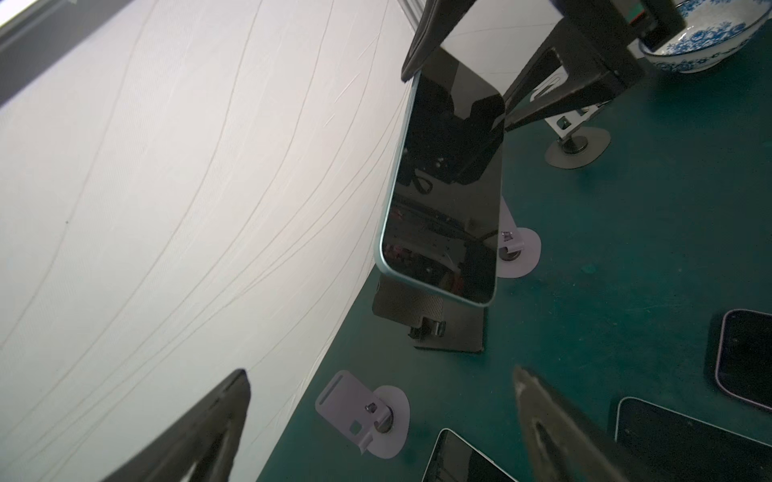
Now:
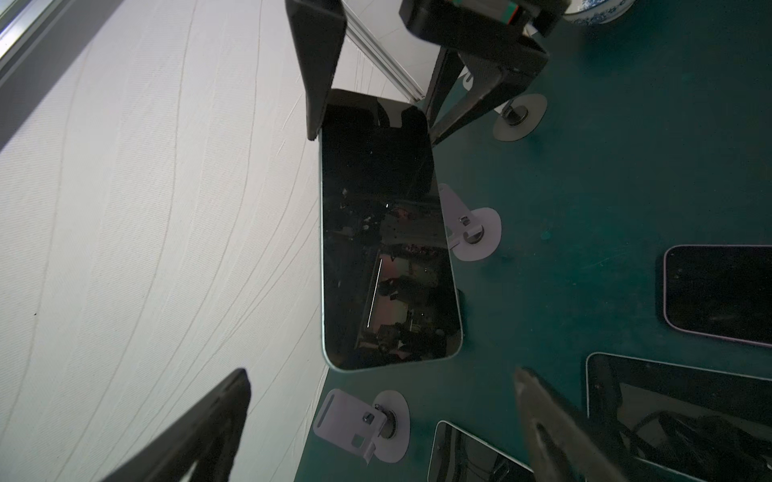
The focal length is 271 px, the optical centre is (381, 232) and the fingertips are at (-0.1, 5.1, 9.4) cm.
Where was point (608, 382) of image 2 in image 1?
[641, 430]
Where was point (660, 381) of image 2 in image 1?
[702, 441]
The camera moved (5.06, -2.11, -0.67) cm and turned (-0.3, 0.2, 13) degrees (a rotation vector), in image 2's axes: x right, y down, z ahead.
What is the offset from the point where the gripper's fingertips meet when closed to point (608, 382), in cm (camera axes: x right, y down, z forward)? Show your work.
Same point in image 1: (641, 430)
Lens distortion: small
Without the rotation = (641, 430) rotated by (0.3, -0.2, -13) degrees = (676, 364)
Parallax in x = 676 − 608 = 68 px
Pixels from centre = 676 − 381 = 295 px
Depth = (focal length × move right − pixels from centre × move ahead) ÷ parallax = (271 × 5.06 − 295 × (-0.67)) ÷ 68 = (1371.26 − (-197.65)) ÷ 68 = 1568.91 ÷ 68 = 23.1 cm
Right of the camera ≈ 19.4 cm
Down from the camera ≈ 12.1 cm
From the fingertips = (right, down, depth) − fingertips = (19.4, 12.1, 23.1) − (-0.1, 5.1, 9.4) = (19.5, 7.0, 13.7) cm
Would closing now pinch that exact spot? no
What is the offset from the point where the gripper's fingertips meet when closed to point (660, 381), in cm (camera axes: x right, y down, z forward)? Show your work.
Same point in image 1: (702, 441)
Lens distortion: small
Without the rotation = (702, 441) rotated by (0.3, -0.2, -13) degrees = (737, 361)
Parallax in x = 737 − 660 = 77 px
Pixels from centre = 737 − 381 = 356 px
Depth = (focal length × move right − pixels from centre × move ahead) ÷ parallax = (271 × 5.06 − 356 × (-0.67)) ÷ 77 = (1371.26 − (-238.52)) ÷ 77 = 1609.78 ÷ 77 = 20.9 cm
Right of the camera ≈ 21.6 cm
Down from the camera ≈ 10.8 cm
From the fingertips = (right, down, depth) − fingertips = (21.6, 10.8, 20.9) − (-0.1, 5.1, 9.4) = (21.7, 5.7, 11.5) cm
Would closing now pinch that exact spot? no
